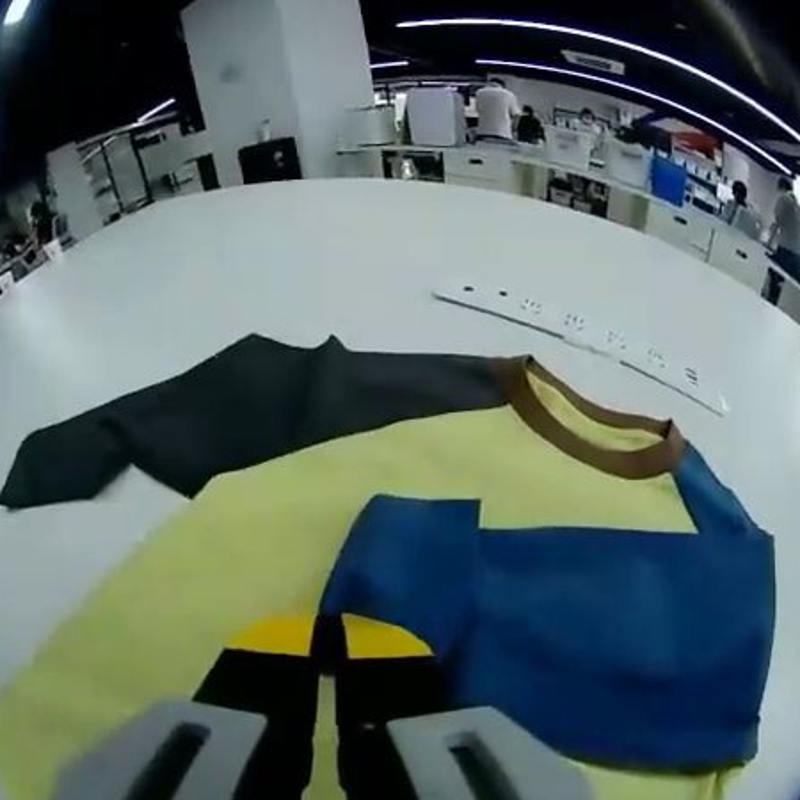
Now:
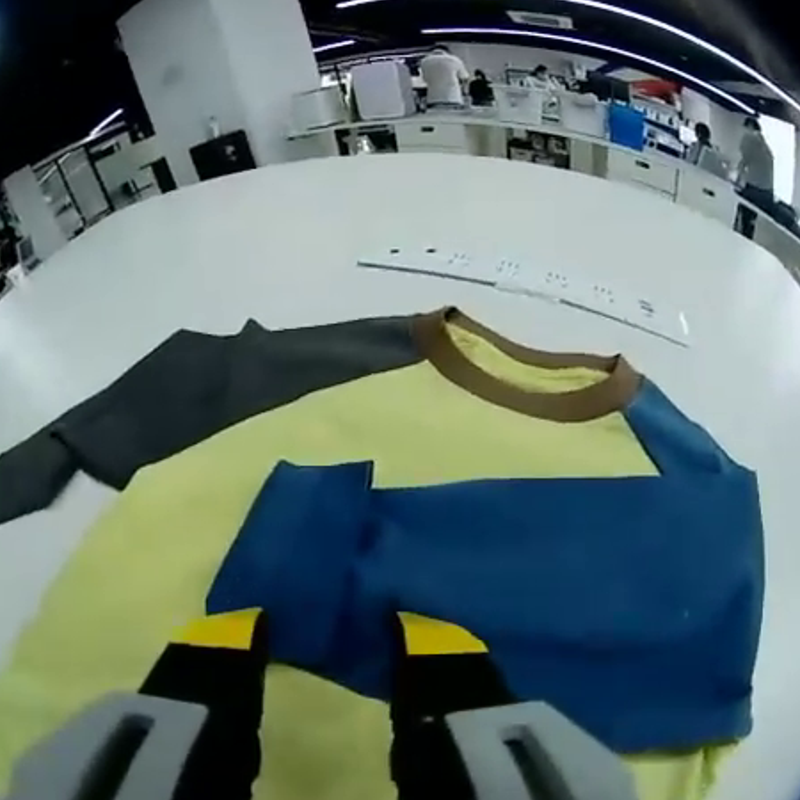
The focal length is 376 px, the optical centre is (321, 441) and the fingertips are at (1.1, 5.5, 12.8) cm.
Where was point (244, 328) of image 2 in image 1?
[325, 343]
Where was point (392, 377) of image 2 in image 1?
[476, 417]
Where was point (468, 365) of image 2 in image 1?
[546, 415]
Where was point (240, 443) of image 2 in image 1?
[326, 463]
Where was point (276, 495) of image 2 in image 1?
[381, 522]
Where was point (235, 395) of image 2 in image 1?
[316, 412]
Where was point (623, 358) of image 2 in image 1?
[674, 423]
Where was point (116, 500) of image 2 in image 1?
[186, 504]
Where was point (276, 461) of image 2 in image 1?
[374, 489]
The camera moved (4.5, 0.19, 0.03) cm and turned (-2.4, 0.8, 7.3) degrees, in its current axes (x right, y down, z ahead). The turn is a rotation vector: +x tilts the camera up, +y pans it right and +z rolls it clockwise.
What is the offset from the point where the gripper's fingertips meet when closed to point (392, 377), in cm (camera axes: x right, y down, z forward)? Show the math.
Match in image 1: (476, 417)
Lens distortion: too large to triangulate
Depth ≈ 20.4 cm
Right of the camera = (x - centre x) * depth / focal length = (392 - 321) * 20.4 / 376 = 3.9 cm
Down from the camera = (y - centre y) * depth / focal length = (377 - 441) * 20.4 / 376 = -3.5 cm
Offset = (right, down, depth) - fingertips = (3.9, -3.5, 20.4) - (1.1, 5.5, 12.8) = (2.8, -9.0, 7.6) cm
If I closed now, would that point be between the fingertips? no
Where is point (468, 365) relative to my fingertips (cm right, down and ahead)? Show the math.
Match in image 1: (546, 415)
Lens distortion: too large to triangulate
Depth ≈ 19.4 cm
Right of the camera ≈ 8.1 cm
Down from the camera ≈ -4.2 cm
Offset = (right, down, depth) - fingertips = (8.1, -4.2, 19.4) - (1.1, 5.5, 12.8) = (7.0, -9.7, 6.6) cm
If I closed now, would that point be between the fingertips? no
